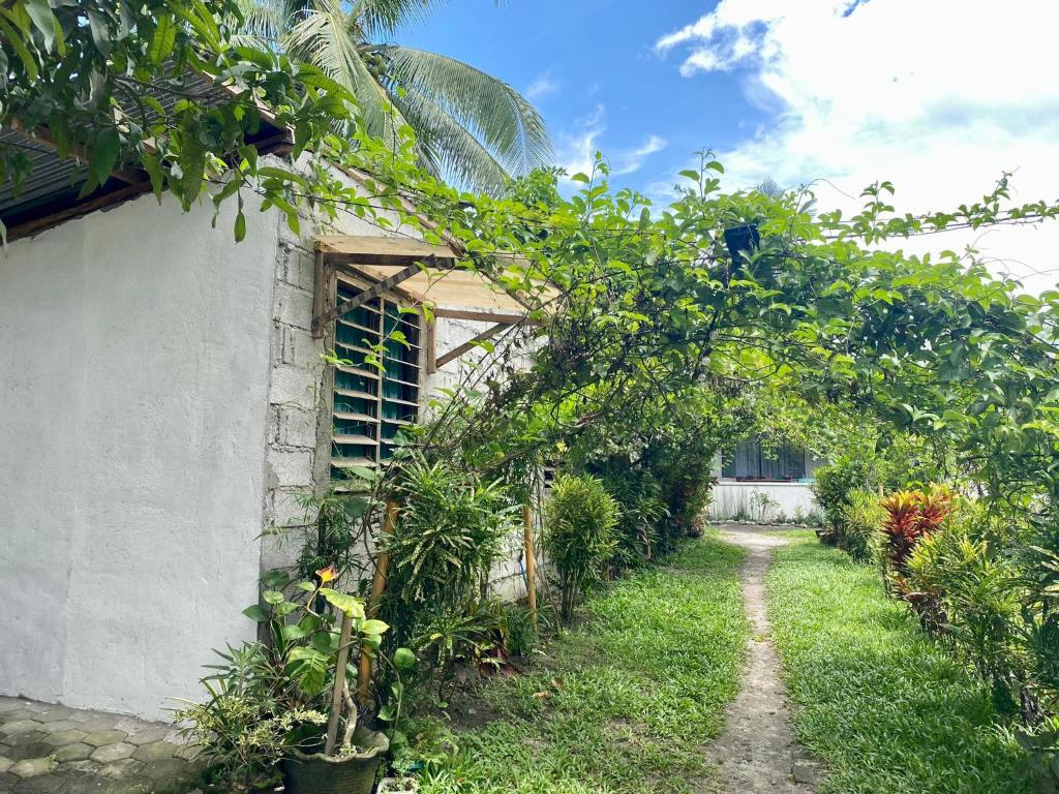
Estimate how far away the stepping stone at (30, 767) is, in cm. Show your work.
Opposite edges: (8, 770), (57, 765)
Actual size: about 25.4 cm
Size in pixels = sqrt((57 - 8)^2 + (770 - 765)^2) = 49 px
Focal length: about 690 px
Depth = focal length * actual size / size in pixels = 690 * 25.4 / 49 = 357.7 cm
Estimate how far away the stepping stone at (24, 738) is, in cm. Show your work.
Opposite edges: (0, 739), (43, 739)
Actual size: about 24.2 cm
Size in pixels = 43 - 0 = 43 px
Depth = focal length * actual size / size in pixels = 690 * 24.2 / 43 = 388.3 cm
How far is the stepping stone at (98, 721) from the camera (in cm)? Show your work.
Opposite edges: (82, 717), (119, 719)
Actual size: about 21.6 cm
Size in pixels = sqrt((119 - 82)^2 + (719 - 717)^2) = 37 px
Depth = focal length * actual size / size in pixels = 690 * 21.6 / 37 = 402.8 cm
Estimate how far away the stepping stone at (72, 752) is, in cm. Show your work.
Opposite edges: (54, 754), (95, 748)
Actual size: about 21.5 cm
Size in pixels = sqrt((95 - 54)^2 + (754 - 748)^2) = 41 px
Depth = focal length * actual size / size in pixels = 690 * 21.5 / 41 = 361.8 cm
